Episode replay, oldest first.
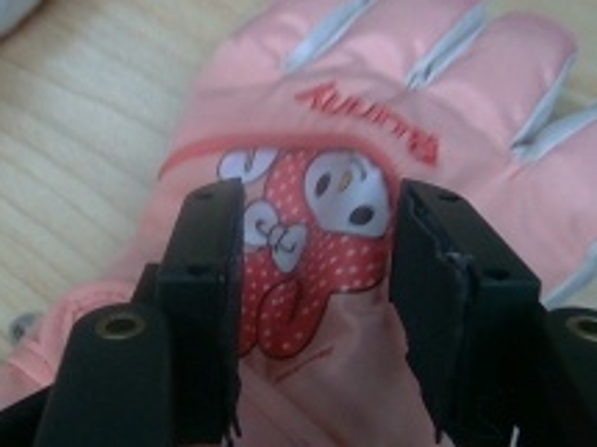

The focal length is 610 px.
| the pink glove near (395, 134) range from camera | 11.6 centimetres |
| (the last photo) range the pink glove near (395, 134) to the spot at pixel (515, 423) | 5.8 centimetres |
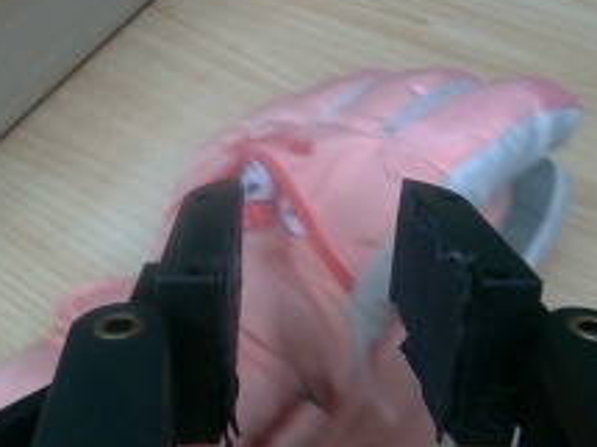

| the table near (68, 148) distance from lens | 27.6 centimetres |
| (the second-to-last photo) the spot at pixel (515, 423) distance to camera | 7.7 centimetres |
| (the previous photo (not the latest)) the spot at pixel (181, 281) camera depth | 7.3 centimetres |
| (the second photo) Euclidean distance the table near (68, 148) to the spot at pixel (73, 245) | 5.4 centimetres |
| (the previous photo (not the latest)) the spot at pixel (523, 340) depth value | 7.6 centimetres |
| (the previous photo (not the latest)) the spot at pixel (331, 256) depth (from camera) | 11.0 centimetres |
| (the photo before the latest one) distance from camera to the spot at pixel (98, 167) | 15.9 centimetres |
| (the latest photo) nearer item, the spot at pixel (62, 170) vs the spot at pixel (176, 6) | the spot at pixel (62, 170) |
